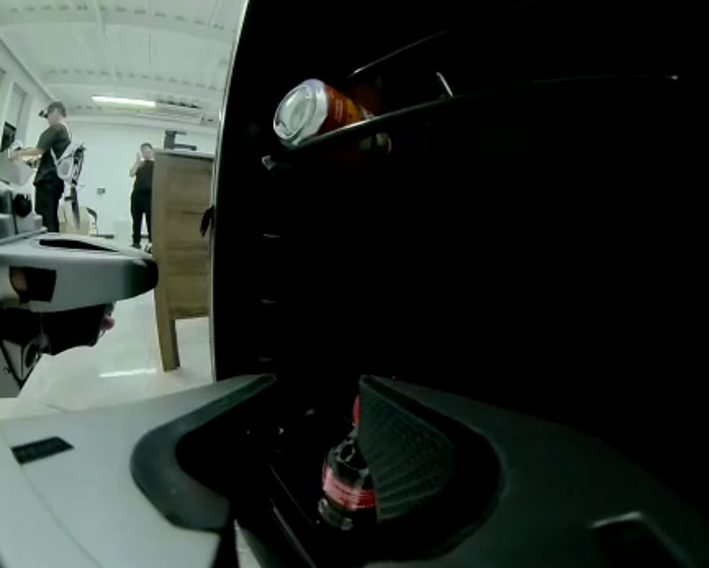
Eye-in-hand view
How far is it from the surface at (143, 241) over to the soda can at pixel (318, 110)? About 4.8m, straight-line.
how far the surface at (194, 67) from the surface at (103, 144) They're about 2.9m apart.
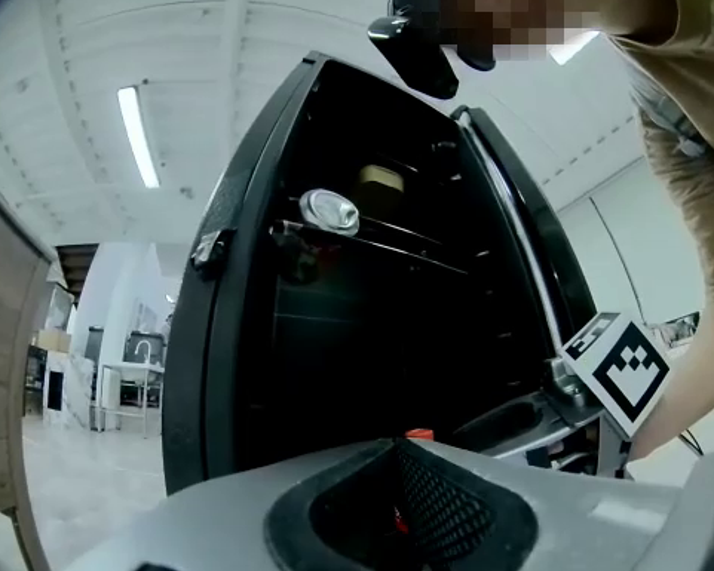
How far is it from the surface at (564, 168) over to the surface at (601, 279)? About 1.7m, straight-line.
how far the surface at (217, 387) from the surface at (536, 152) They're about 3.6m apart.
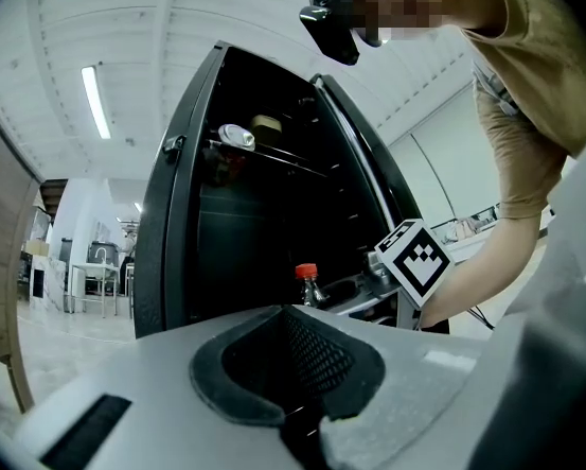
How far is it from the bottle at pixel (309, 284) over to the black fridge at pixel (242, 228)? About 0.3m, straight-line.
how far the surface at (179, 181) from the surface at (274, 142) They're about 0.5m apart.
